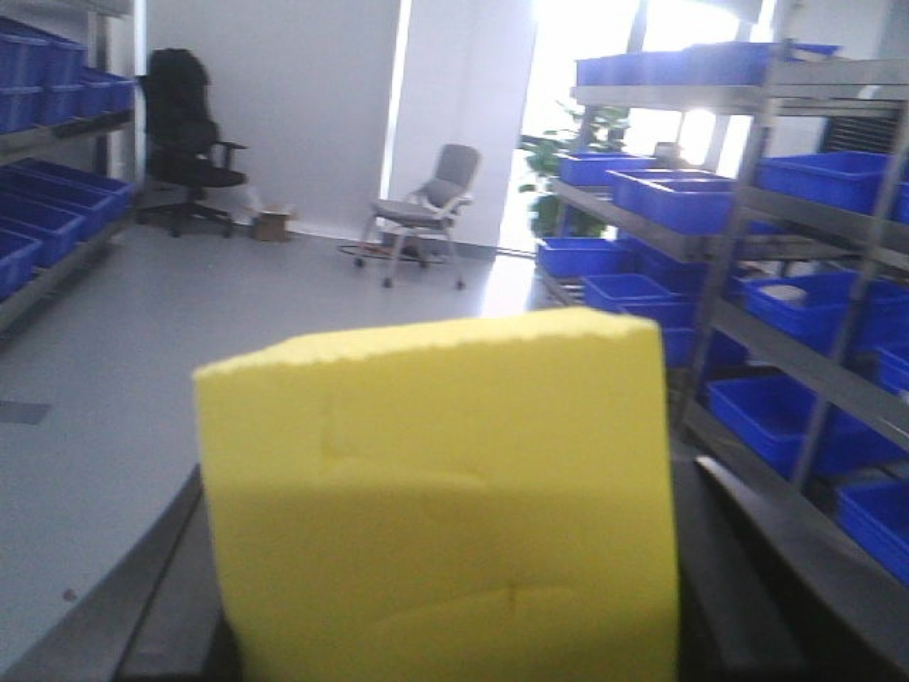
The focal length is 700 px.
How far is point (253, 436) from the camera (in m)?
0.075
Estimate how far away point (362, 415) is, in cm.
7.4
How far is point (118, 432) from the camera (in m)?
2.152
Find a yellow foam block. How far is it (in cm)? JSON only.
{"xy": [433, 485], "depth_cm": 7.5}
